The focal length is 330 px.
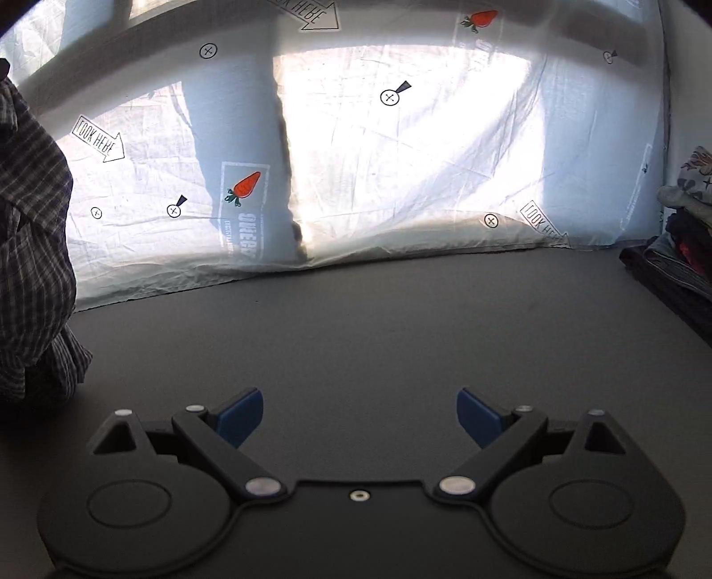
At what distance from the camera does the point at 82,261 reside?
1.687ft

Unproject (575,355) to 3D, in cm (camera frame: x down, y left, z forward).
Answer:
(5.8, -25.7, 34.0)

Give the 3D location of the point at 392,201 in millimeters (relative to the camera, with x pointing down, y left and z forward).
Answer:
(-176, -49, 537)

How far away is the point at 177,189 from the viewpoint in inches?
18.71

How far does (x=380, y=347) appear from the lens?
1.279 ft

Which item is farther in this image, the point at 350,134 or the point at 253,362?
the point at 350,134

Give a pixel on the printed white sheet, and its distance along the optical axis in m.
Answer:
(401, 178), 0.514 m

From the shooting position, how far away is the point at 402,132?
18.43 inches

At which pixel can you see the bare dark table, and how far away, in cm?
(401,339), 40.0 cm

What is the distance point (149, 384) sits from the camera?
0.354m

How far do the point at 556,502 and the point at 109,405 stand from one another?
18.17 inches

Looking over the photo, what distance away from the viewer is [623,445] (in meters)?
0.060

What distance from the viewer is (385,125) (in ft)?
1.505

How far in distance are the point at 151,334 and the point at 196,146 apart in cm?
30.7

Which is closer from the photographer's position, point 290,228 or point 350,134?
point 350,134

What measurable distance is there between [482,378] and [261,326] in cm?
29.3

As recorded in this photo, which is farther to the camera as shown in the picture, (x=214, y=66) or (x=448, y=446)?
(x=214, y=66)

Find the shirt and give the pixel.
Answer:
[31, 250]

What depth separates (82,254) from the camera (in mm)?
508

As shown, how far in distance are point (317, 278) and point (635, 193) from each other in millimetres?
719
